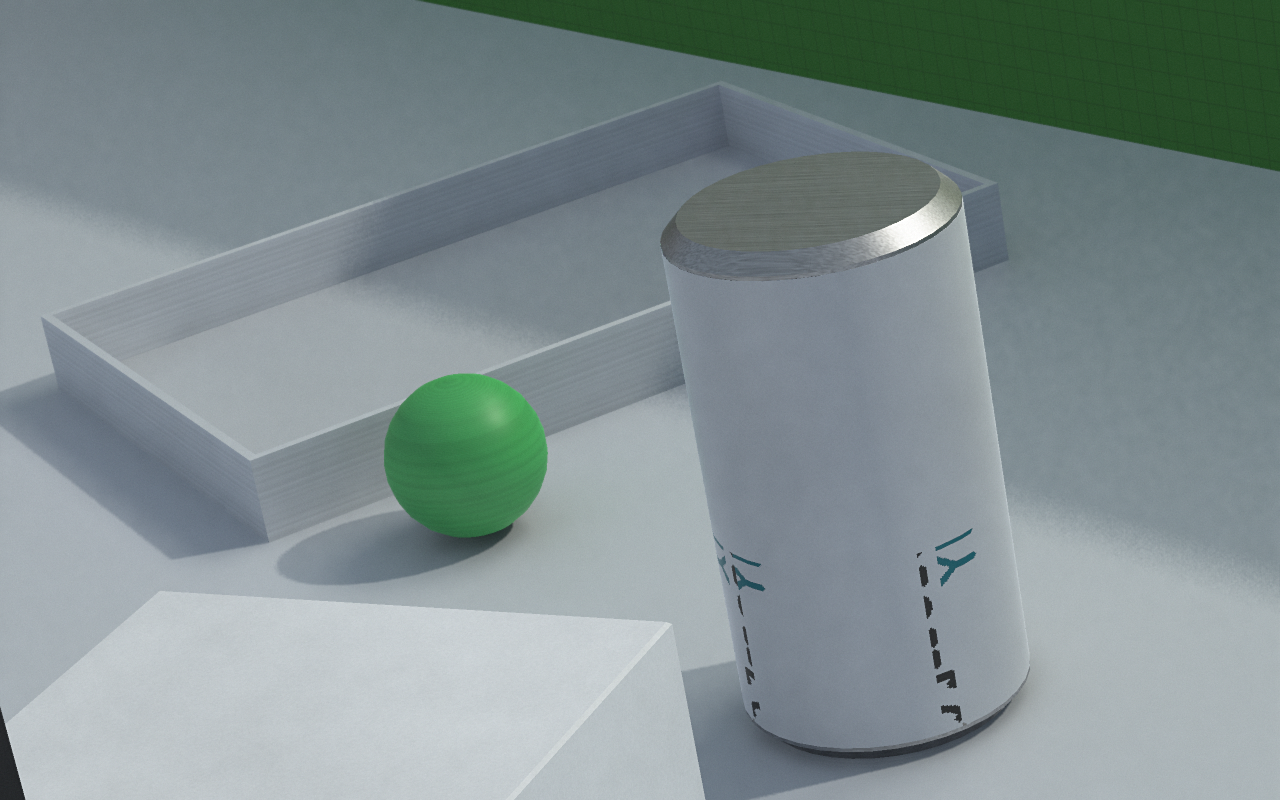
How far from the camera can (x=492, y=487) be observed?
92.9cm

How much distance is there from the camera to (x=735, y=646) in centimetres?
81.9

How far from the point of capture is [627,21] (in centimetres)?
148.6

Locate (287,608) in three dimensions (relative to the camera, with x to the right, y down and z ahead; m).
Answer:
(-0.073, 0.043, 0.753)

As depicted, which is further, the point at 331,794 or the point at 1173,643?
the point at 1173,643

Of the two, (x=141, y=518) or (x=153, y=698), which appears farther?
(x=141, y=518)

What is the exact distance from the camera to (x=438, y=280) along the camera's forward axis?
3.694 feet

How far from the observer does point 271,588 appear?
94.4cm

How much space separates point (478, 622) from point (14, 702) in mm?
218

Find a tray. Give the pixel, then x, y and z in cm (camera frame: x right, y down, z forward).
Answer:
(433, 306), at (-6.3, -2.8, 110.6)

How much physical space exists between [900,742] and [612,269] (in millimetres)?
336

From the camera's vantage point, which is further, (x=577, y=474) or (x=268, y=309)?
(x=268, y=309)

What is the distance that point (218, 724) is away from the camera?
2.328 ft

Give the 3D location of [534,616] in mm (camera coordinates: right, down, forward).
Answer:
(-21, 43, 730)

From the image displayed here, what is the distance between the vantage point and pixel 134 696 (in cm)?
72.8

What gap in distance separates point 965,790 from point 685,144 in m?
0.439

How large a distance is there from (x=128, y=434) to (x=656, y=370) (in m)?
0.159

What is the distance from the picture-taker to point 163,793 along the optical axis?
2.253ft
